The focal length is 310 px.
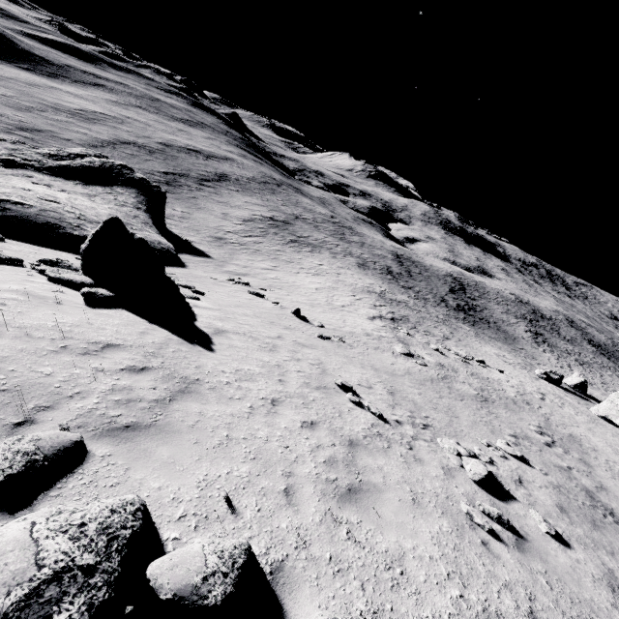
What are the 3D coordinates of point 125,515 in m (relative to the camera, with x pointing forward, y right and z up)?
(3.43, -2.04, -2.29)

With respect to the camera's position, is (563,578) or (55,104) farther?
(55,104)

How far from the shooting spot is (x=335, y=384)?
11.0 meters

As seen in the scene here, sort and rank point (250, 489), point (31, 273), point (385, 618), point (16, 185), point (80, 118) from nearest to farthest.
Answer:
point (385, 618) < point (250, 489) < point (31, 273) < point (16, 185) < point (80, 118)

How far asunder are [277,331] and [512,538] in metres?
10.5

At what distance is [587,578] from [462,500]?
266cm

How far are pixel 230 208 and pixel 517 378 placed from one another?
48052 mm

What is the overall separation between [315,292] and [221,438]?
25331mm

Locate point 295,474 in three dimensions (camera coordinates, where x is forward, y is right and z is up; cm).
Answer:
(568, -26, -302)

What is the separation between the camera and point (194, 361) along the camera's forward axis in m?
8.23

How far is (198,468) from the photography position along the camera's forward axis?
4.90 metres

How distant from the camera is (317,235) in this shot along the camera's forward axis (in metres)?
59.2

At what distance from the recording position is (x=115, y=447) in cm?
464

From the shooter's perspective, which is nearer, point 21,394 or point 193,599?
point 193,599

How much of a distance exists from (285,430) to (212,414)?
1.65m

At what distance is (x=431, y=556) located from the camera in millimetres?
5016

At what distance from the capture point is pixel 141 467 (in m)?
4.50

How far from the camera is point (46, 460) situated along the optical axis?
3898 millimetres

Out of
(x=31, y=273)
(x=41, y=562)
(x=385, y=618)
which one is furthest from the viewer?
(x=31, y=273)

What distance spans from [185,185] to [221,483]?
59787 mm

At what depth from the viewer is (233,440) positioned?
230 inches

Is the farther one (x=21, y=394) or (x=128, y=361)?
(x=128, y=361)

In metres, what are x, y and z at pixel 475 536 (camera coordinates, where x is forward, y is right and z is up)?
(6.11, 3.28, -4.48)
